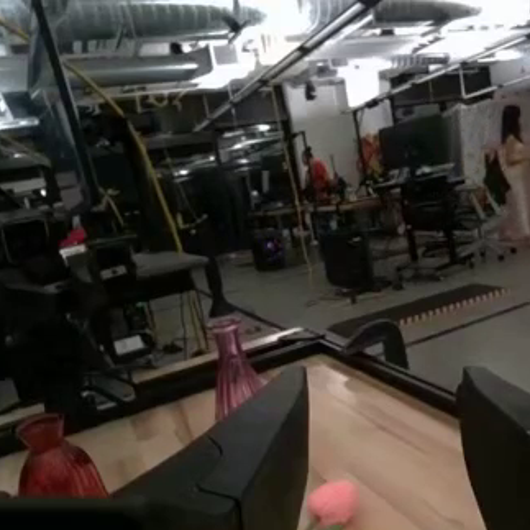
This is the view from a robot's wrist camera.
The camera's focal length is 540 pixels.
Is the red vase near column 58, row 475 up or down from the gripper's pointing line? Down.
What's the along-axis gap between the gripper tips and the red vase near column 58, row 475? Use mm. 253mm.
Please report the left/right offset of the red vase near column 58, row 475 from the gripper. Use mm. Left by 237mm.
